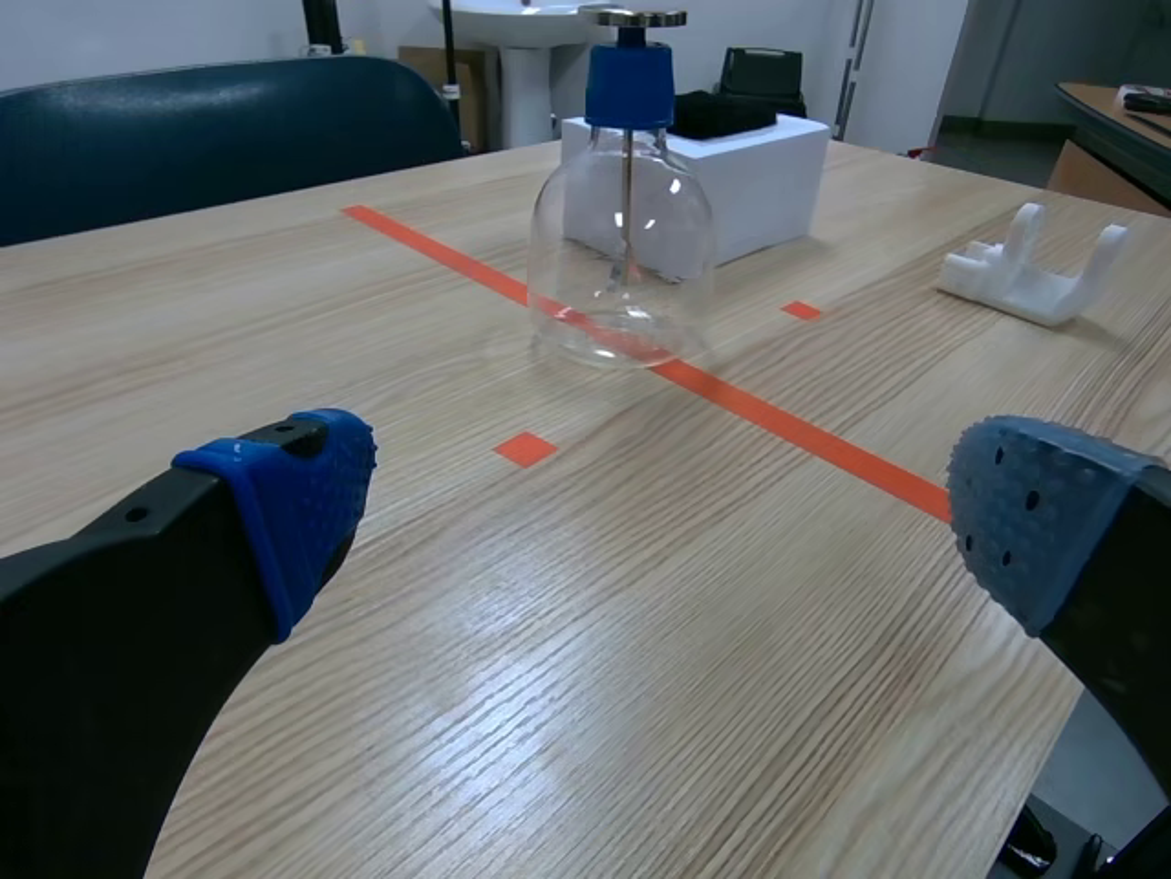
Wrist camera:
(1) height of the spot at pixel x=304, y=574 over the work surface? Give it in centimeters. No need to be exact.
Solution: It's 11cm up.
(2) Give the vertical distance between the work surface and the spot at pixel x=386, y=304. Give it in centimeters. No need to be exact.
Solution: It's 0cm up.
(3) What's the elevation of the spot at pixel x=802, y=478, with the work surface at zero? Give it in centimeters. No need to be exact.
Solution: Its height is 0cm.
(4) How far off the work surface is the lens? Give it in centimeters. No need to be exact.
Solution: It's 18cm up.
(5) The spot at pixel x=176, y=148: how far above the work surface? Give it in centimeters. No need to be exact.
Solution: It's 3cm up.
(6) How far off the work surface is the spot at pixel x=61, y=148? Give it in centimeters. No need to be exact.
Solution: It's 4cm up.
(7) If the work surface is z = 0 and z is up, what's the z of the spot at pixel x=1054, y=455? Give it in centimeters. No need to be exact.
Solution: It's 13cm up.
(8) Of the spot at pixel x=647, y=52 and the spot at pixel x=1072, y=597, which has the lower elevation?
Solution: It's the spot at pixel x=1072, y=597.
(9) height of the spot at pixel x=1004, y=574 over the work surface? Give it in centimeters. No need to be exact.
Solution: It's 11cm up.
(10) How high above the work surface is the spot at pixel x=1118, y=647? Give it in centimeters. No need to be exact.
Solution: It's 12cm up.
